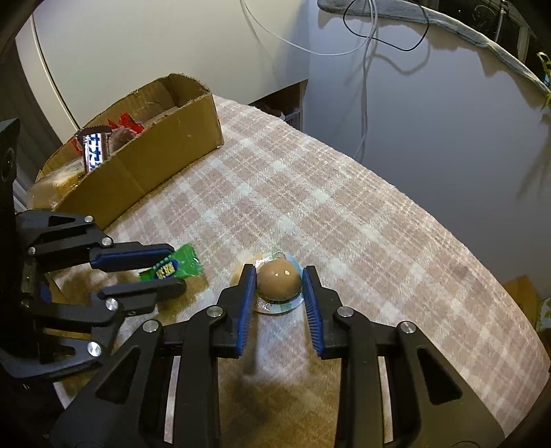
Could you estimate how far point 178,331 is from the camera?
0.068 meters

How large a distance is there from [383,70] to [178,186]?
531mm

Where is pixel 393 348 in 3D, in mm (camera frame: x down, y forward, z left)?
(51, 62, -45)

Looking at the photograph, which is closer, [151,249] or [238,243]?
[151,249]

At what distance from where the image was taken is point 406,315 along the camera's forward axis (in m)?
0.113

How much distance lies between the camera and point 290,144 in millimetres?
204

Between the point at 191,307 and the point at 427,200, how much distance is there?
649 millimetres

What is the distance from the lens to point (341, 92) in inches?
20.89

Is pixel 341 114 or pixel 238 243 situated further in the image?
pixel 341 114

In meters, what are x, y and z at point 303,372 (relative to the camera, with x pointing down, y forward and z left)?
(0.094, 0.103, -0.016)

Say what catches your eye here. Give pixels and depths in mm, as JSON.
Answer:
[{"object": "packet", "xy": [172, 270], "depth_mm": 120}, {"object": "brown domed jelly cup", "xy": [278, 282], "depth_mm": 118}]

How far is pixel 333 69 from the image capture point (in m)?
0.488

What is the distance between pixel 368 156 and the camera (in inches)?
24.26

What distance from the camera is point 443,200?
0.468m

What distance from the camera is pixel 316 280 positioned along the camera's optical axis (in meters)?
0.103

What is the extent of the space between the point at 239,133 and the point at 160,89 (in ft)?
0.560

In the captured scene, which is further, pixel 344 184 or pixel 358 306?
pixel 344 184

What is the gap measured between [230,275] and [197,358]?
87 mm
